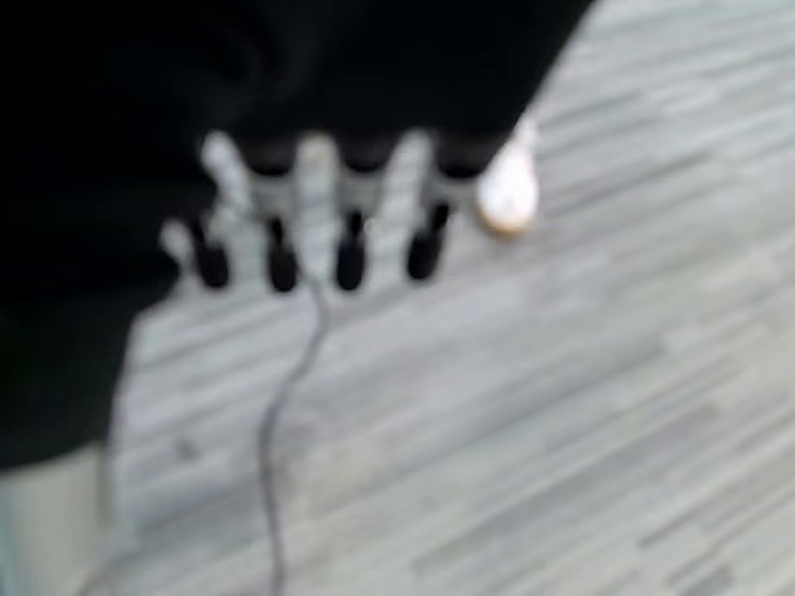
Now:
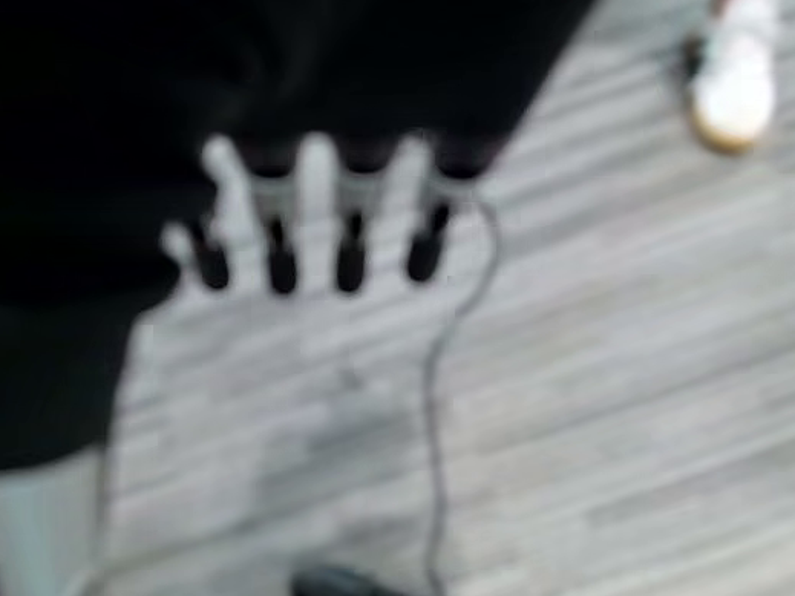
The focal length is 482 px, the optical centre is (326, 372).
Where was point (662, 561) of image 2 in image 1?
out of view
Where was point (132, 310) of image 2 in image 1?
on the gripper
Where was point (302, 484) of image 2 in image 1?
[133, 571]
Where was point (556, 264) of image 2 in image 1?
[375, 332]
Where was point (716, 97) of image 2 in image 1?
[491, 194]
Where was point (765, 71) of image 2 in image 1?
[526, 171]
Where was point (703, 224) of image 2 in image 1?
[489, 297]
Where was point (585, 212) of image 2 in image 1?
[397, 286]
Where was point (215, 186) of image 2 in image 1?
on the gripper
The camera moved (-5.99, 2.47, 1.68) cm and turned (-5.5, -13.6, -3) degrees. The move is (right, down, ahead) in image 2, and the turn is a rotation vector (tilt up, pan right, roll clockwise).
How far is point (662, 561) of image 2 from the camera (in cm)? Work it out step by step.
Same point in image 1: out of view, so can't triangulate
Depth by eye: about 49.5 cm
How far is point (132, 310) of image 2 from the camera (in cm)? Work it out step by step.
Same point in image 1: it moves with the camera, so can't triangulate
Depth by eye: about 8.0 cm
